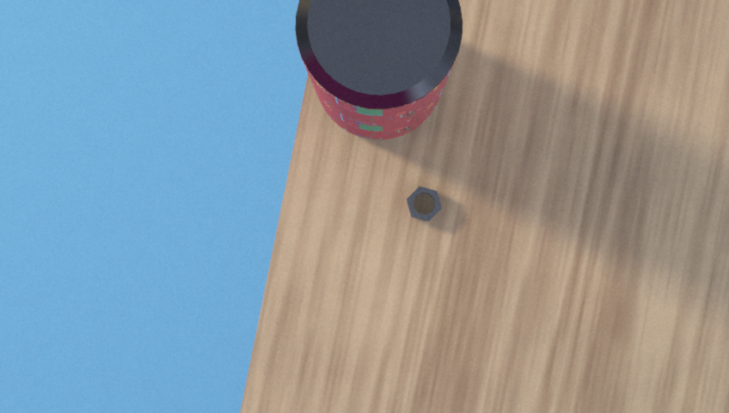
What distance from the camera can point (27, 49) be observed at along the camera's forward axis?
127.3cm

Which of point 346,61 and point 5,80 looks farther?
point 5,80

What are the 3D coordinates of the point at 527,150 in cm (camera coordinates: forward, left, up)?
(55.4, -6.7, 2.3)

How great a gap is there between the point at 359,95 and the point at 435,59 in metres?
0.026

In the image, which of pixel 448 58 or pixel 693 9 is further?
pixel 693 9

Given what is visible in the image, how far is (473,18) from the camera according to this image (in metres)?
0.555

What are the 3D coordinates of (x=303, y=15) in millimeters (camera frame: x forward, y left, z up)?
(423, 19, 60)

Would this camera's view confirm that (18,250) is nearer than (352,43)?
No

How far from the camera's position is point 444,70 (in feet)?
1.389

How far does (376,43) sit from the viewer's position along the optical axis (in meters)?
0.421

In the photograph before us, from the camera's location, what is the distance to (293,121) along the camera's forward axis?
1.268m

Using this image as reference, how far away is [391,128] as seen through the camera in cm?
50.1

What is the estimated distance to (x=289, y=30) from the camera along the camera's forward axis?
1.270 m

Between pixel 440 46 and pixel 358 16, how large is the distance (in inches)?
1.08

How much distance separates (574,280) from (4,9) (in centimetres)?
86.7

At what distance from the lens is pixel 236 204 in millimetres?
1266

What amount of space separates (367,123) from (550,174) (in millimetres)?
108

